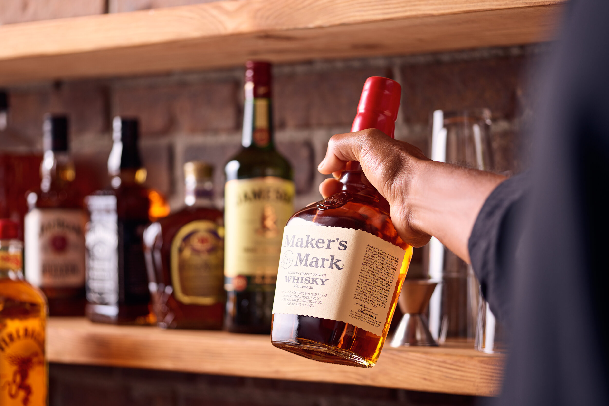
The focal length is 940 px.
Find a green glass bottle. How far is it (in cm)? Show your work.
Position in the image: (255, 210)
Endpoints: (250, 331), (262, 62)
Size in pixels = √((262 − 250)² + (331 − 62)²) = 269 px
Physical size ≈ 30.3 cm
Depth = focal length × physical size / size in pixels = 940 × 30.3 / 269 = 105.9 cm
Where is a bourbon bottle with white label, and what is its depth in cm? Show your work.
Position in the image: (344, 259)
Endpoints: (322, 359), (383, 79)
Size in pixels = √((383 − 322)² + (359 − 79)²) = 287 px
Physical size ≈ 24.9 cm
Depth = focal length × physical size / size in pixels = 940 × 24.9 / 287 = 81.6 cm
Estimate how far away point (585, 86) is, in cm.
55.0
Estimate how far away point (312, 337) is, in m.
0.803
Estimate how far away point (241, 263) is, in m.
1.050
